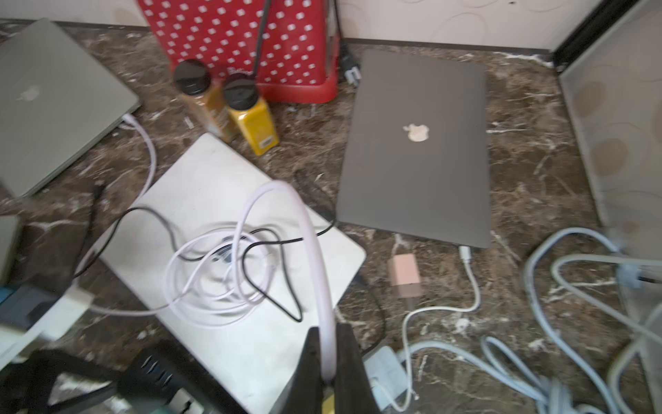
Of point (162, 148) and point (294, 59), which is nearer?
point (294, 59)

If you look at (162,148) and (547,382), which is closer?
(547,382)

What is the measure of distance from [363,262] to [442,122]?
0.24 m

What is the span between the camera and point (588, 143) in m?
0.41

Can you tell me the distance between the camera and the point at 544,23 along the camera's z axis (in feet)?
1.37

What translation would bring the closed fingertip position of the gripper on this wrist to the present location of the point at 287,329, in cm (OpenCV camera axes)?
(-5.2, 8.7, 18.3)

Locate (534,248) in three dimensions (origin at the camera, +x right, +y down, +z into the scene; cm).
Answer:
(28.3, 5.5, 31.9)

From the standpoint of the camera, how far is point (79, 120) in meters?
0.37

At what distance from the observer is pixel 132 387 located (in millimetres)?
247

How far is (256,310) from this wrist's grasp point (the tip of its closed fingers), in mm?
220

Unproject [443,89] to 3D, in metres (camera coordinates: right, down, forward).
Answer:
(0.190, -0.181, 0.387)

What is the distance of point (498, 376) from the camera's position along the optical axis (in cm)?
25.1

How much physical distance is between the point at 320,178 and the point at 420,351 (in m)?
0.25

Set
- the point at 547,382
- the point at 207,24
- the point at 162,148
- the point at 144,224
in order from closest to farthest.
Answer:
1. the point at 547,382
2. the point at 207,24
3. the point at 144,224
4. the point at 162,148

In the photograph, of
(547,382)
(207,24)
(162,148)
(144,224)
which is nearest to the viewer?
(547,382)

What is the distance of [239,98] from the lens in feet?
0.90

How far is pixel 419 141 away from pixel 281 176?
217 millimetres

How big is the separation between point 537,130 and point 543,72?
12.2cm

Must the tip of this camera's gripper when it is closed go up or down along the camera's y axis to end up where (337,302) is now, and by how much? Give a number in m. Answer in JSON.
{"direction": "down", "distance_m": 0.065}

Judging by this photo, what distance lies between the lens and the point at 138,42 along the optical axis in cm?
44.1

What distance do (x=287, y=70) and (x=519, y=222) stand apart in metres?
0.39

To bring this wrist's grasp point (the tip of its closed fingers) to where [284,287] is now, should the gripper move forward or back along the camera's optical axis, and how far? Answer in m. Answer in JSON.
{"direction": "forward", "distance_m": 0.197}

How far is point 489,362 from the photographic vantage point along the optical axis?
0.28m

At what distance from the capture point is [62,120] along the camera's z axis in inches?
14.59

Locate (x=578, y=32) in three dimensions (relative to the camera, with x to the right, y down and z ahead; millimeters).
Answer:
(445, -289, 413)

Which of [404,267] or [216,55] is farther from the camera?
[216,55]

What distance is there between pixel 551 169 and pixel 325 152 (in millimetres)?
347
